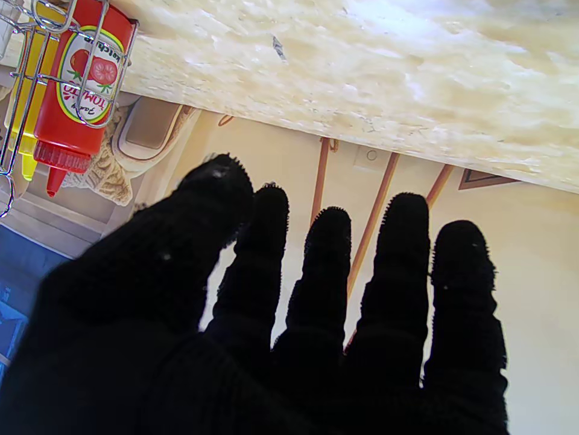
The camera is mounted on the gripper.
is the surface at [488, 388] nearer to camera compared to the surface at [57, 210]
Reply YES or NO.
YES
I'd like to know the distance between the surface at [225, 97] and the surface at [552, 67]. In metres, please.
0.346 m
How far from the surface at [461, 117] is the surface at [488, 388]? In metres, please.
0.229 m
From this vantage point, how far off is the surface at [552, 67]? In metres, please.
0.168 m
